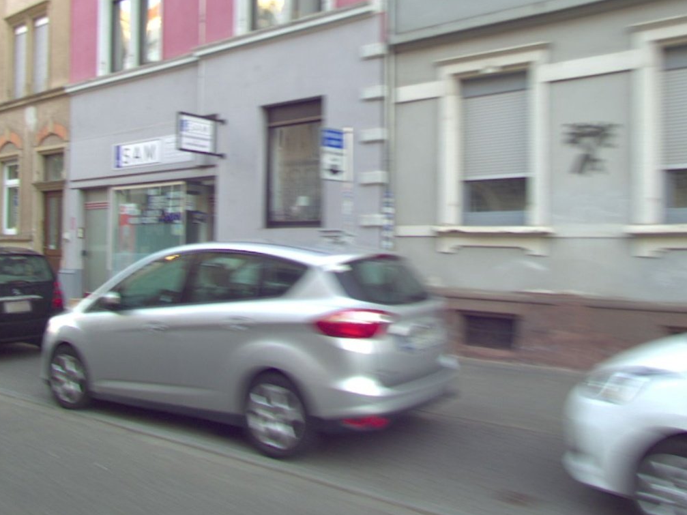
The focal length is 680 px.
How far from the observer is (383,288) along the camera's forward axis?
5.24 metres

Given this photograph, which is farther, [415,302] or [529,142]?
[529,142]

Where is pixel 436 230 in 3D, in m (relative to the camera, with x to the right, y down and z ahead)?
(1.30, -0.37, 9.51)

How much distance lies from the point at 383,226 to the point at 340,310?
527 cm

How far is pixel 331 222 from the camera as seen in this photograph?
34.7ft

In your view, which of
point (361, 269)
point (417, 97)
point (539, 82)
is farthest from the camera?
point (417, 97)

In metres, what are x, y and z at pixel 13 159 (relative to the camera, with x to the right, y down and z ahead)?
(-8.50, -2.45, 17.19)

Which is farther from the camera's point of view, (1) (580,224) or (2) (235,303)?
(1) (580,224)

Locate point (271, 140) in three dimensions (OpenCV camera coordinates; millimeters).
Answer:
(-1251, -1990, 11742)

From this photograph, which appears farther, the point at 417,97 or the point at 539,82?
the point at 417,97

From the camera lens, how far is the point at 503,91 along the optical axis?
9166mm

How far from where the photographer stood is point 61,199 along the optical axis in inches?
646

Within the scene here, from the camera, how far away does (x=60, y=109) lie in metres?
15.8

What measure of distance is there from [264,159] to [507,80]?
4.44 metres

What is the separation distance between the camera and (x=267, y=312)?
5082 millimetres

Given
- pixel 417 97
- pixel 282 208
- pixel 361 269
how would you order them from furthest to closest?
pixel 282 208, pixel 417 97, pixel 361 269

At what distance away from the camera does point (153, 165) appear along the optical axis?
44.6 feet

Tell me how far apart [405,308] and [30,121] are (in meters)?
14.6

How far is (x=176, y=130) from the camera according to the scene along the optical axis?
13.1 metres

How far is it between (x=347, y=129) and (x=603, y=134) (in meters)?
3.66

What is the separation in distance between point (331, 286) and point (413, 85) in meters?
5.70

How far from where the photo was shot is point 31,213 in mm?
16585

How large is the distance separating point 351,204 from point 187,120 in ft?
11.4
